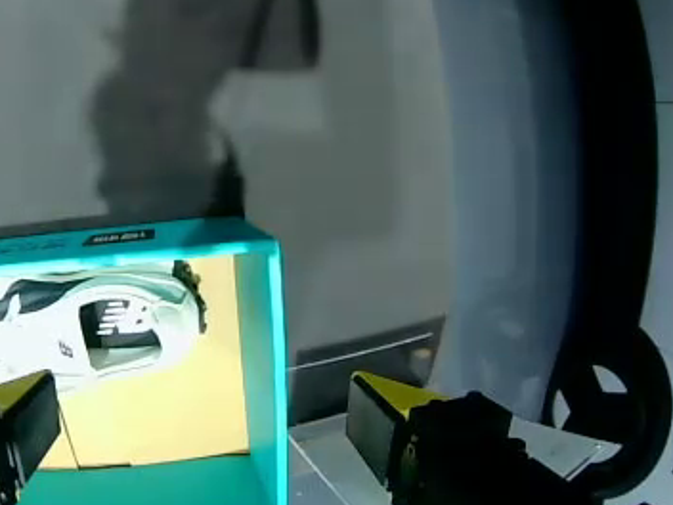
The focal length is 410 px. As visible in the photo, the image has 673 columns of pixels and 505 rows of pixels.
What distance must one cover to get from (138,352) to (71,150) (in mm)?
200

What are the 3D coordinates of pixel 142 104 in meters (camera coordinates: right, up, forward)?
(-0.175, 0.140, 0.328)

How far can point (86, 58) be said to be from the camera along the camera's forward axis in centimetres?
29.5

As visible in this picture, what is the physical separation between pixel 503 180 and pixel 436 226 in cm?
59.2

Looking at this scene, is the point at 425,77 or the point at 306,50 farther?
the point at 425,77

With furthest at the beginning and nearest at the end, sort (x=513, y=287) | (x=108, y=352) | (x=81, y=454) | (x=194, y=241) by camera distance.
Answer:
(x=513, y=287) > (x=81, y=454) > (x=108, y=352) > (x=194, y=241)

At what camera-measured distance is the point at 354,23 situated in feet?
1.314

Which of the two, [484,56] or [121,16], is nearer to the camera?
[121,16]

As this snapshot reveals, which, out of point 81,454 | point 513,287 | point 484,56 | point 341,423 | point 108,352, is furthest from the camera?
point 513,287

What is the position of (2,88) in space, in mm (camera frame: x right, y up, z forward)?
(-305, 159, 263)

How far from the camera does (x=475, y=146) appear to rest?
2.953ft

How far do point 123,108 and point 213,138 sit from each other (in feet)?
0.302

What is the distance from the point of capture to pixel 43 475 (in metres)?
0.334

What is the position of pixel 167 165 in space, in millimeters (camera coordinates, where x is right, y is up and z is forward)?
(-157, 83, 350)

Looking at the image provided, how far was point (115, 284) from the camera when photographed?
0.888ft

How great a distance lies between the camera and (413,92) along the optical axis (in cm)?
44.7

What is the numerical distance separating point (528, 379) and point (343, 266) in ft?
5.415

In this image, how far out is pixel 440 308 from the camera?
1.736ft

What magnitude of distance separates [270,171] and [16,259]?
251 millimetres

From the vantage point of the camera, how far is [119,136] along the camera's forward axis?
0.325 metres

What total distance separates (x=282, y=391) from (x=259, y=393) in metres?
0.073

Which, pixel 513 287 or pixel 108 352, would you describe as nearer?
pixel 108 352

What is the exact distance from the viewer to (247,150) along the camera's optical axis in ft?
1.246
